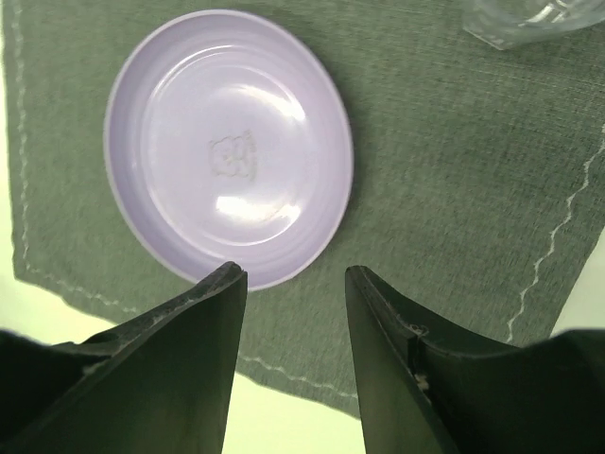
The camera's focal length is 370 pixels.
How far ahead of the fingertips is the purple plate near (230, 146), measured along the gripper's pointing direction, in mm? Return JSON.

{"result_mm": 147}

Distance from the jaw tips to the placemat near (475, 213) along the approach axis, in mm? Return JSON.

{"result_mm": 81}

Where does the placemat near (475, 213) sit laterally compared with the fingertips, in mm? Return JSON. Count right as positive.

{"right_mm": 118}

